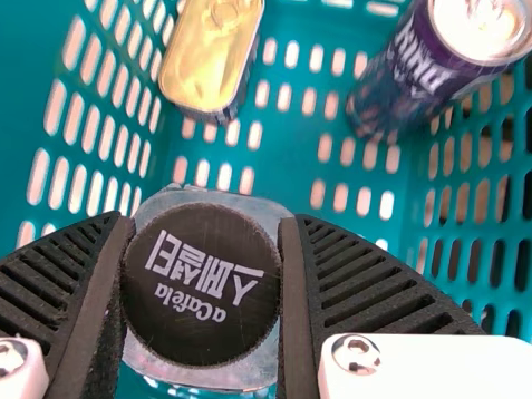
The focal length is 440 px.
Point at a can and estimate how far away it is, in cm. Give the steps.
Location: (479, 13)
Endpoints: (412, 5), (473, 87)
Apparent span = sqrt((473 - 412)^2 + (87 - 5)^2) = 102 px
True span: about 4.9 cm
Distance from the camera = focal length * true span / apparent span = 440 * 4.9 / 102 = 21.1 cm
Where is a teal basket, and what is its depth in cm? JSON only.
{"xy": [48, 127], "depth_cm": 20.2}
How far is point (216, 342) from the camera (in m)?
0.10
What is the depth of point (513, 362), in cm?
6.4
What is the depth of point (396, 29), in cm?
22.8
